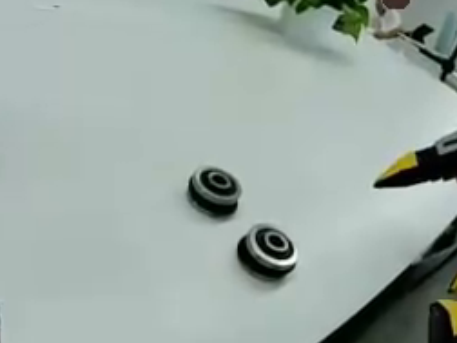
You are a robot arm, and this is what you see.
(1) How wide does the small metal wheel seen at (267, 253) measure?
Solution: ~4.3 cm
